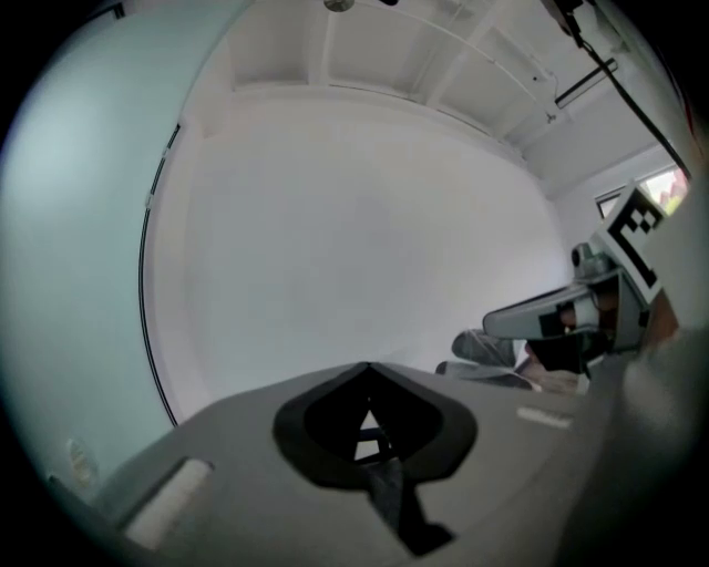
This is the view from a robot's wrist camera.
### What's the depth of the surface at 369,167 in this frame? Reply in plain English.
The photo places the surface at 369,167 at a depth of 910 millimetres.

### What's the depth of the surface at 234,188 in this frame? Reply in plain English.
The photo places the surface at 234,188 at a depth of 720 millimetres.

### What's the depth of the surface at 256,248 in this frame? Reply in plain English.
The photo places the surface at 256,248 at a depth of 724 millimetres.

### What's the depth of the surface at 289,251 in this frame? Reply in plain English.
The photo places the surface at 289,251 at a depth of 759 millimetres.

